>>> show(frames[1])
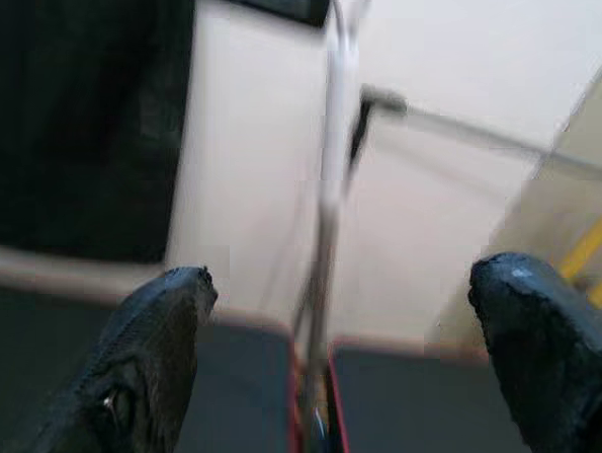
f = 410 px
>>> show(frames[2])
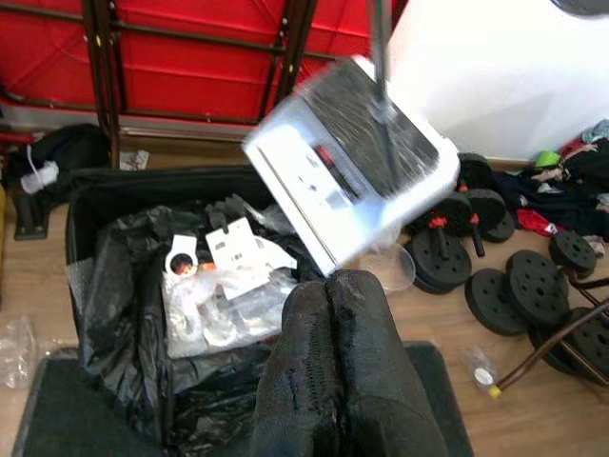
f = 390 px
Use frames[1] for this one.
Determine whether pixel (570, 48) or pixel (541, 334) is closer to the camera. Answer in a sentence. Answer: Pixel (541, 334) is the nearer one.
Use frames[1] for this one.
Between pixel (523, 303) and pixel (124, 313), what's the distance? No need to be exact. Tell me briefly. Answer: About 7 cm apart.
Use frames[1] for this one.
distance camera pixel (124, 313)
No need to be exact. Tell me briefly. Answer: Roughly 7 cm from the viewpoint.
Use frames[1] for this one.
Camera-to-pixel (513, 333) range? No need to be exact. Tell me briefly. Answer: 8 cm.
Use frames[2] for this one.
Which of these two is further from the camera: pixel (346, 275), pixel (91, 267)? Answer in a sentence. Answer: Pixel (91, 267) is the farther one.
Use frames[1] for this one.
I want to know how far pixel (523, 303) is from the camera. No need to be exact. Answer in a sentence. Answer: I'd say 8 cm.
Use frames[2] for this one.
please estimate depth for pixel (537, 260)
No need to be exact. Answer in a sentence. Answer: The camera is 126 cm from pixel (537, 260).
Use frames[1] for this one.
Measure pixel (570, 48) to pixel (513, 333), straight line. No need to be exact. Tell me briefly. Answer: Just about 95 cm.
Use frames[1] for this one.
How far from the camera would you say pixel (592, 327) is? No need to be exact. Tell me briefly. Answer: Looks like 7 cm.
